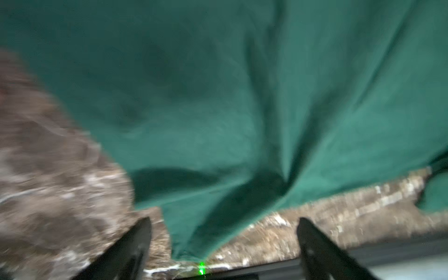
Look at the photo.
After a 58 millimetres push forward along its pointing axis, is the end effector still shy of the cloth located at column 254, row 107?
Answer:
yes
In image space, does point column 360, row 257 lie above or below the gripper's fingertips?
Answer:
below
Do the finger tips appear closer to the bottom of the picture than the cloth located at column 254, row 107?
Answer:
yes
